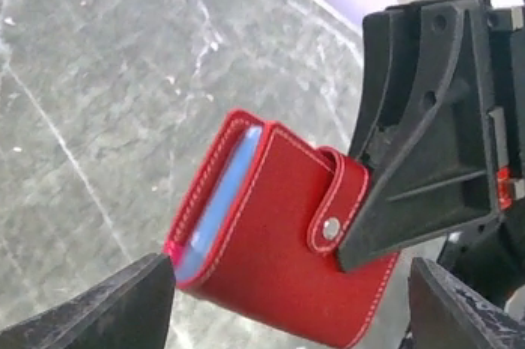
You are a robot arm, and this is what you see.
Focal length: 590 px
Compared with the jaws, the card holder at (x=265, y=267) is off to the left.
To be level with the card holder, the gripper must still advance 4 centimetres.
